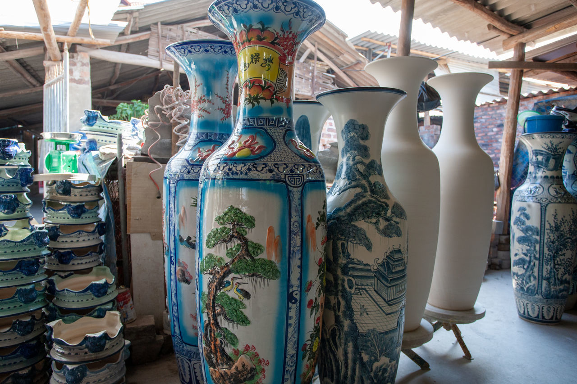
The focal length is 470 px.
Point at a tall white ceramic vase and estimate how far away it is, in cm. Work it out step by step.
Pixel: (411, 176)
Endpoints: (399, 56), (418, 326)
Size in the image = sqrt((418 - 399)^2 + (326 - 56)^2) = 271 px
Physical size: about 134.4 cm
Depth = focal length * physical size / size in the image = 470 * 134.4 / 271 = 233.1 cm
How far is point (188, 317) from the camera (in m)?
2.121
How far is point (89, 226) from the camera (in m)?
2.809
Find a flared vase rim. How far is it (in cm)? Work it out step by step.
Pixel: (362, 90)
Endpoints: (317, 94), (406, 92)
Size in the image = sqrt((406 - 317)^2 + (94 - 92)^2) = 89 px
Physical size: about 37.0 cm
Depth = focal length * physical size / size in the image = 470 * 37.0 / 89 = 195.4 cm
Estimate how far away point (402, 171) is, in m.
2.277
